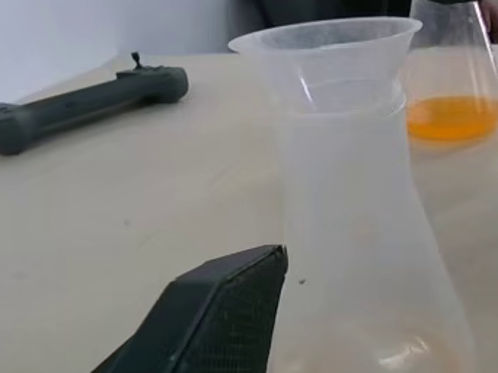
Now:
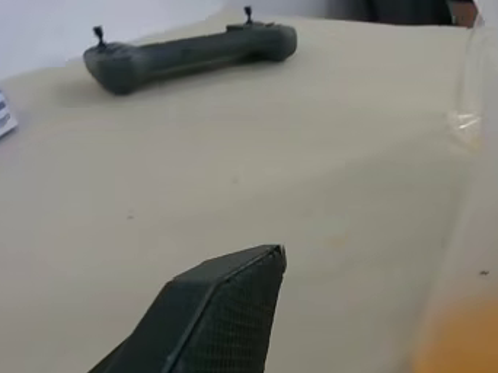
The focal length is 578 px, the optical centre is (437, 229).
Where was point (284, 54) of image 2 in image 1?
[177, 95]
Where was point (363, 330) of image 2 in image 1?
hidden
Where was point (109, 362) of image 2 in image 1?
on the gripper
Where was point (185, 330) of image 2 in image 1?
on the gripper
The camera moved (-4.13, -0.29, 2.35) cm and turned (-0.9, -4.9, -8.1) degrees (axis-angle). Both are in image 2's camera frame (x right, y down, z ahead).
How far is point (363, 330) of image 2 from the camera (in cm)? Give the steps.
Match in image 1: hidden, so can't triangulate
Depth ≈ 25.6 cm
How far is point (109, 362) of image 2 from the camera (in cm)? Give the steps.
Match in image 1: it moves with the camera, so can't triangulate
Depth ≈ 6.3 cm
